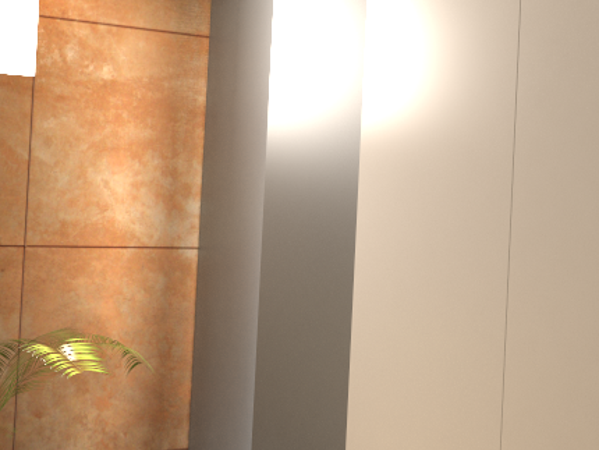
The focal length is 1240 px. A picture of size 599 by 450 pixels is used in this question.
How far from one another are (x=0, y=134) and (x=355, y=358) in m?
1.93

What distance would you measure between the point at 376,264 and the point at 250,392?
136 cm

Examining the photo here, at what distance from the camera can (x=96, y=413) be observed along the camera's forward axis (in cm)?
553

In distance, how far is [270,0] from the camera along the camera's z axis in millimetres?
5233

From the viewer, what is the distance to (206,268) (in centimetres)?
566

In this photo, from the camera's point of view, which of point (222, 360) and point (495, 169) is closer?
point (495, 169)

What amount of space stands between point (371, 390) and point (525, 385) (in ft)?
2.53

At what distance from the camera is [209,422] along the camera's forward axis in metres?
5.59

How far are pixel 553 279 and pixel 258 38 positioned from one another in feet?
7.55

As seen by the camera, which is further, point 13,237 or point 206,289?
point 206,289

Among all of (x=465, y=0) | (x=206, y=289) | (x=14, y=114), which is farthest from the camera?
(x=206, y=289)

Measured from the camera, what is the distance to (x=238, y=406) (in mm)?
5373

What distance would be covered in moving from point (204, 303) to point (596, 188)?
273 cm

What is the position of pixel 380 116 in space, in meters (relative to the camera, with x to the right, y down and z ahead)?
(0.27, -0.37, 4.15)

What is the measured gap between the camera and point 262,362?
496cm

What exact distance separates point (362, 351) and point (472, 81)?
3.39ft

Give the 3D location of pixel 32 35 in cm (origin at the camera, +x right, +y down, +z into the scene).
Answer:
(-113, -81, 534)

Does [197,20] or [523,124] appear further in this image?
[197,20]

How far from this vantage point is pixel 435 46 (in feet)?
12.8

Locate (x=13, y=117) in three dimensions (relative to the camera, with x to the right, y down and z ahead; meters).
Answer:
(-1.19, -0.45, 5.26)

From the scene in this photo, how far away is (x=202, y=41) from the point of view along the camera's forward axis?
18.7 ft

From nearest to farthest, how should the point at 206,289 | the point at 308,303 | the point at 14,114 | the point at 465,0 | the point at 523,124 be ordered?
the point at 523,124 → the point at 465,0 → the point at 308,303 → the point at 14,114 → the point at 206,289

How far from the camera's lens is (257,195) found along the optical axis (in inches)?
208
